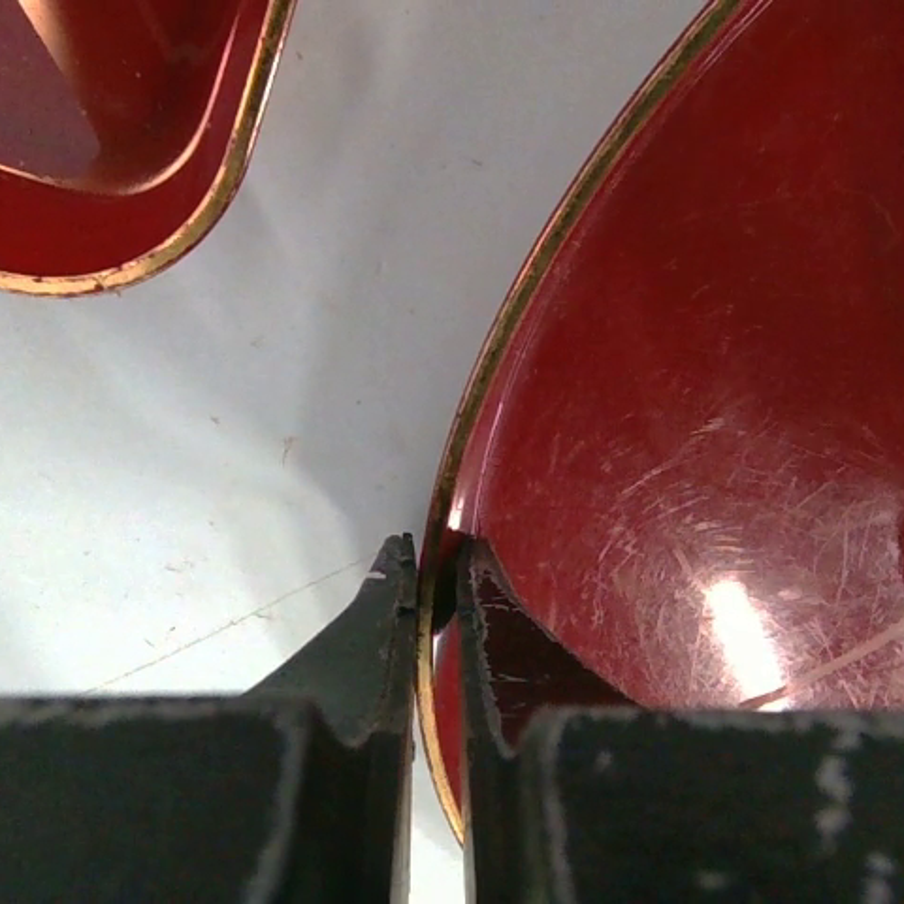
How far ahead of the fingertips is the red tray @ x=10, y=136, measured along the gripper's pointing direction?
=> ~1.1 inches.
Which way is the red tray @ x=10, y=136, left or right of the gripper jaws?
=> Left.
